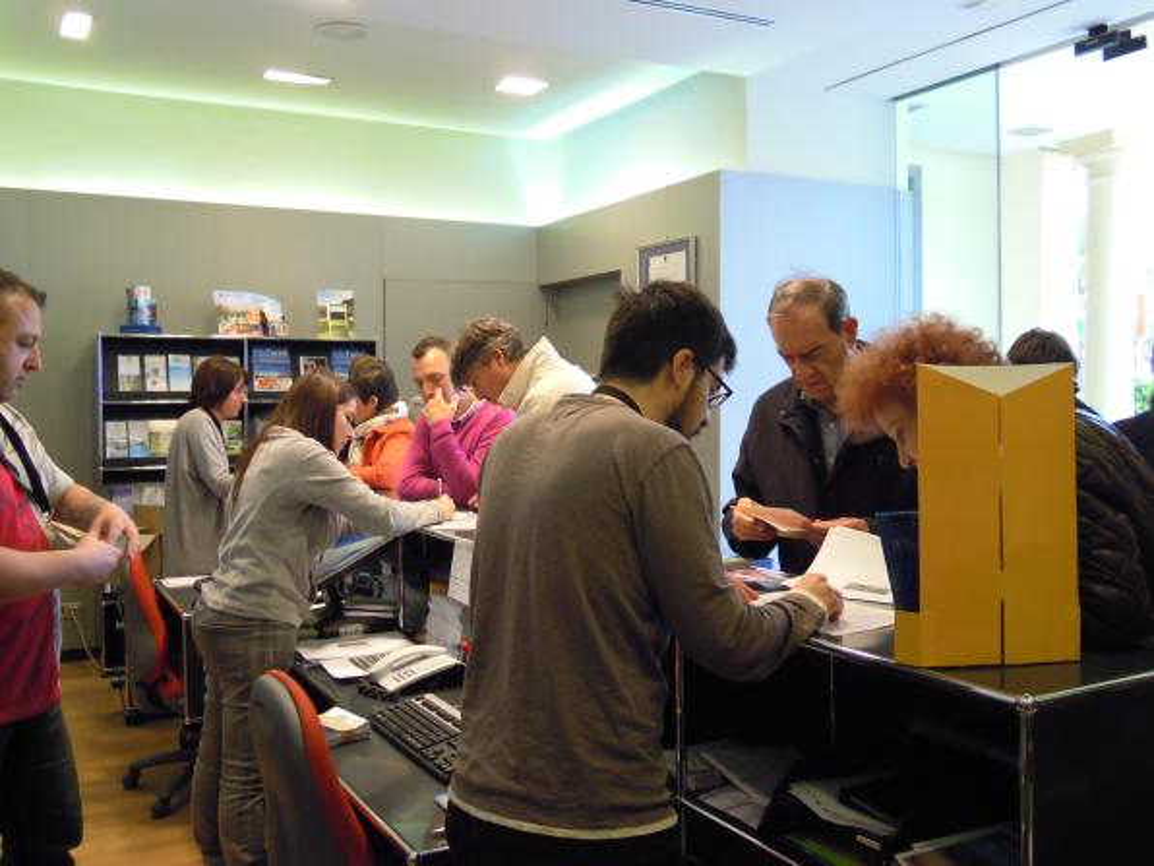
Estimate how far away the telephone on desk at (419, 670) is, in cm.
253.5
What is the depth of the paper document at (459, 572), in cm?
256.7
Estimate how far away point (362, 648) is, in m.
2.832
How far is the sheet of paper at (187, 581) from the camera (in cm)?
390.3
